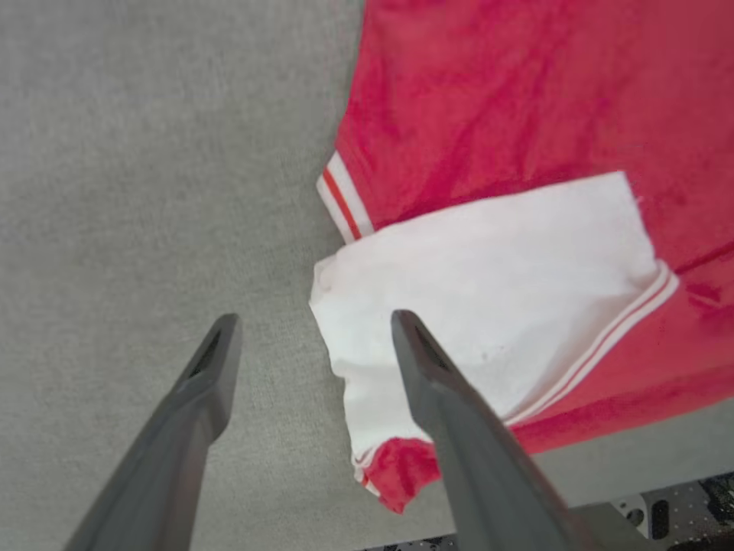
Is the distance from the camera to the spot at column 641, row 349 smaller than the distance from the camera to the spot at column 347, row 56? No
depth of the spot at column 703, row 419 22.1 cm
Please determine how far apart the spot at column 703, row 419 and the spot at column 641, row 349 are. 8.5 cm
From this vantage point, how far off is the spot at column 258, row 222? 16.9 cm
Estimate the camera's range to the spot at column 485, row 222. 16.4 cm
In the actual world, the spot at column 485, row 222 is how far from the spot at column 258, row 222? 10.0 cm
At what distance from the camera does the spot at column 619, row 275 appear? 17.2 cm
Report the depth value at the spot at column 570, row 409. 19.2 cm
